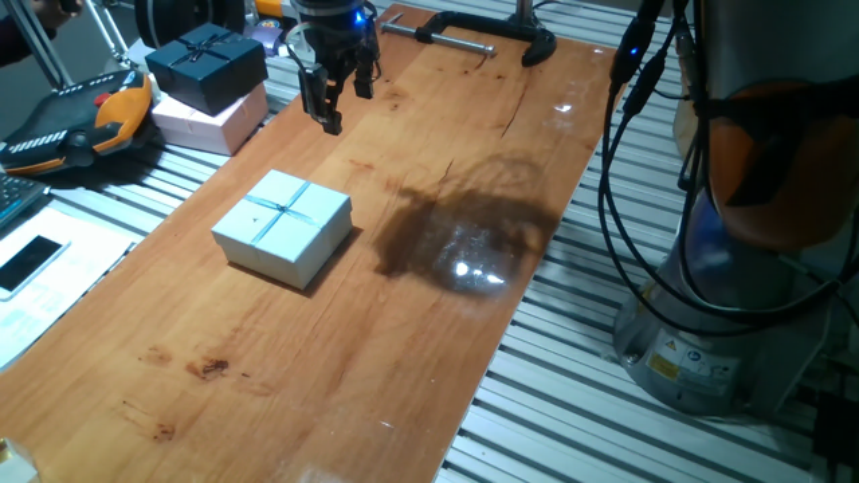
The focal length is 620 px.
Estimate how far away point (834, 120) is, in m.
0.452
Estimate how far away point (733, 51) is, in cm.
47.0
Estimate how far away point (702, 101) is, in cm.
51.1
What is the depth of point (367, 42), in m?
0.816
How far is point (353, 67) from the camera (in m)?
0.792
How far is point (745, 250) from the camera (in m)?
0.523
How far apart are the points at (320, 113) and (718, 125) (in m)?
0.453
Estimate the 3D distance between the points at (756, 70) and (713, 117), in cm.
4.9
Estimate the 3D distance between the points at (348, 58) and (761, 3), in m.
0.478
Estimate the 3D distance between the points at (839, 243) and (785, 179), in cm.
7.6
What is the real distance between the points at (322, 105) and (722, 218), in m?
0.466
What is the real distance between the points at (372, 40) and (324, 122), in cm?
12.8
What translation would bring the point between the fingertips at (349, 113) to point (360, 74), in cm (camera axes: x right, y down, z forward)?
1.5, -5.3, 0.0
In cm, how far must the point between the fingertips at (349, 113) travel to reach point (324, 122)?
6.0
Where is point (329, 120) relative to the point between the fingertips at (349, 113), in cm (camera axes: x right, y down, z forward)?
-1.9, 2.0, -5.4
